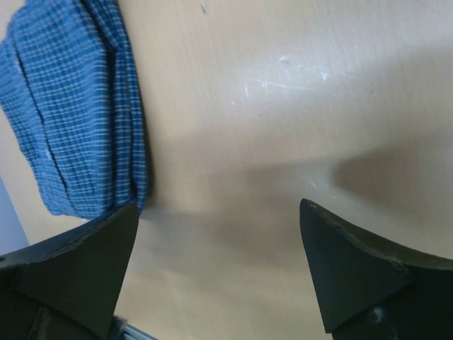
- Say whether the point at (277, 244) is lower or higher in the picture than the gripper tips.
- lower
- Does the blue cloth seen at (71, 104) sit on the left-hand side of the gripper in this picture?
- yes
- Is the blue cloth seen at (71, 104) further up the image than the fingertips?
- yes
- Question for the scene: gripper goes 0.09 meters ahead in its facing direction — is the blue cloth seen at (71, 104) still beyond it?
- yes
